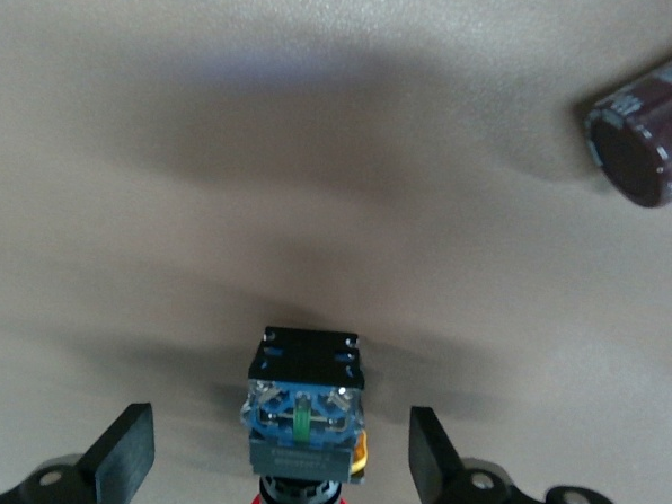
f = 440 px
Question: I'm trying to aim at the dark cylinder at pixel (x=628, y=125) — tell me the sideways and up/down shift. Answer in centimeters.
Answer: right by 8.2; up by 9.7

